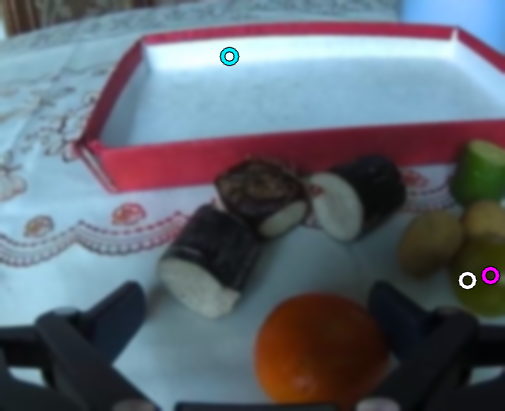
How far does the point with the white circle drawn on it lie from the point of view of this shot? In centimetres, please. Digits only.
14.6
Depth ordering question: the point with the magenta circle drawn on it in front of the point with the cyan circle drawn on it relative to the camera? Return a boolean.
true
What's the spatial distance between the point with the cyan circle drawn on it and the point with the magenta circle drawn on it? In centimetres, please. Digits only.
29.7
